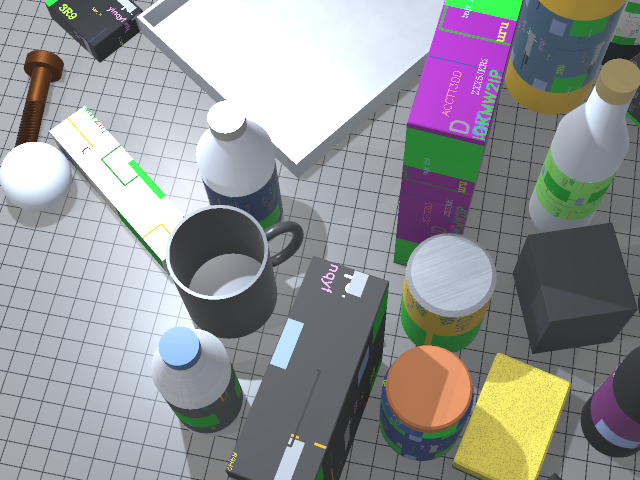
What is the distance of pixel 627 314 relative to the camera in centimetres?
80.0

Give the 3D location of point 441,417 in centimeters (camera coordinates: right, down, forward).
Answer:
(9.2, 13.5, 73.2)

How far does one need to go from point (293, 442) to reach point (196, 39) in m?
0.52

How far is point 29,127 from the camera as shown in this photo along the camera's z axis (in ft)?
3.12

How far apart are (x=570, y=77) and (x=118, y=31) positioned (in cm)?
45.8

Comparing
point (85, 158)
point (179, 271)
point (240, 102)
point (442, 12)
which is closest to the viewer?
point (442, 12)

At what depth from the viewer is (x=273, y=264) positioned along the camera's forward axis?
88.4 centimetres

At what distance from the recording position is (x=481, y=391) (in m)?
0.83

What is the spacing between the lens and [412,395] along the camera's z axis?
740 mm

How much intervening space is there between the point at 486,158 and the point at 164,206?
318 millimetres

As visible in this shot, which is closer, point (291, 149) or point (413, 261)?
point (413, 261)

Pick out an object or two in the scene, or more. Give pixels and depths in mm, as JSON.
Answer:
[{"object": "sponge", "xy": [511, 422], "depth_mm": 820}, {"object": "mug", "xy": [226, 265], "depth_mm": 911}]

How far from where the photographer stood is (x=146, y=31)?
100.7 cm

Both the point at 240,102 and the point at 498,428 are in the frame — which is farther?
the point at 240,102

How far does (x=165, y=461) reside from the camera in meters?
0.84

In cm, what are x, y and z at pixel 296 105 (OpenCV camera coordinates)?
(-2.4, -13.7, 98.0)

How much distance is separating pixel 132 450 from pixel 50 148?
0.29 metres

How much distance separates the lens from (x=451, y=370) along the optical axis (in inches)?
29.40
